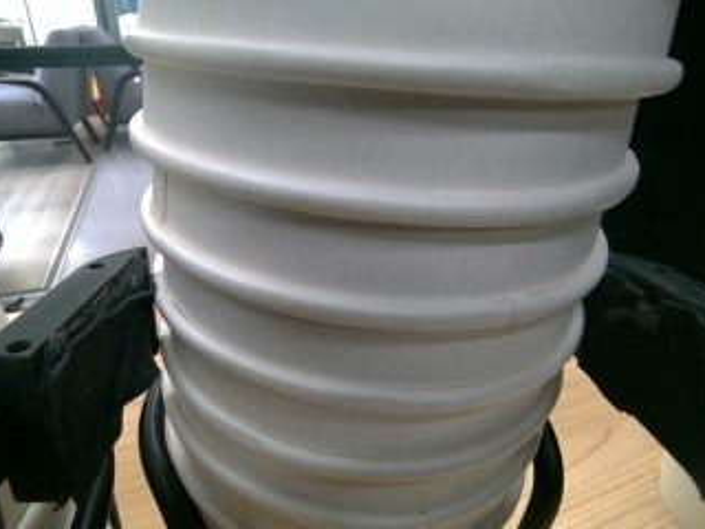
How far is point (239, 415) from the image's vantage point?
6.6cm

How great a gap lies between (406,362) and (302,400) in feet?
0.04

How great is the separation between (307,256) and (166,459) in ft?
0.20

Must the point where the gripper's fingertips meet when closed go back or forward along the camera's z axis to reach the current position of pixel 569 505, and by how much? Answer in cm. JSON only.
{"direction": "forward", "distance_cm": 13.2}

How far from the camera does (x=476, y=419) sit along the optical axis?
0.07m

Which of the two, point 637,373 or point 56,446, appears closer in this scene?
point 56,446

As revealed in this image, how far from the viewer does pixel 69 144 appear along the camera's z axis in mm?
3164

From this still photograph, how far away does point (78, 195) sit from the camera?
2.33 metres

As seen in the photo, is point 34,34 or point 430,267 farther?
point 34,34

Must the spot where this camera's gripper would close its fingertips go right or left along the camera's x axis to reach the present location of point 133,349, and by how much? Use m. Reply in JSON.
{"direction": "left", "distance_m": 0.041}

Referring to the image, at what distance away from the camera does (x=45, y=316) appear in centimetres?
6.8

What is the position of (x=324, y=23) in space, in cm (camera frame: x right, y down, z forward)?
(-0.3, -2.2, 4.4)

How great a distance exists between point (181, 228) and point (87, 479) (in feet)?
0.14

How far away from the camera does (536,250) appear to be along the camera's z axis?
5.7 cm

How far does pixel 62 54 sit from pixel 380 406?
3.543 feet

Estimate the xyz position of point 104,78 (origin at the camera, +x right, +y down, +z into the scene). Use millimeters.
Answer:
(-1646, -1238, 3047)

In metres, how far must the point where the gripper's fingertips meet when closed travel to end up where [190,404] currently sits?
0.05

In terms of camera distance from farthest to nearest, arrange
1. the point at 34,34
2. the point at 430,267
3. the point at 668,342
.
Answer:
the point at 34,34, the point at 668,342, the point at 430,267

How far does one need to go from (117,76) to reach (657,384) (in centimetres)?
347.7

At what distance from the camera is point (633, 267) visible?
0.09 metres

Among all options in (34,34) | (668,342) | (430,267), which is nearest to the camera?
(430,267)

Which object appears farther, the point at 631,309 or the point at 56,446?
the point at 631,309

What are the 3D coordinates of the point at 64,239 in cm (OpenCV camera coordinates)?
(-119.5, -10.6, 189.8)

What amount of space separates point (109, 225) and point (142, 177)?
0.68 meters

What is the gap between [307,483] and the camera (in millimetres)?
67

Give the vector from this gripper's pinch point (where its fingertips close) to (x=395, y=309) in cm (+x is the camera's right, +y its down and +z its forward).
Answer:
(0.4, -0.3, -6.1)

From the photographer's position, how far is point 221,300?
59 millimetres
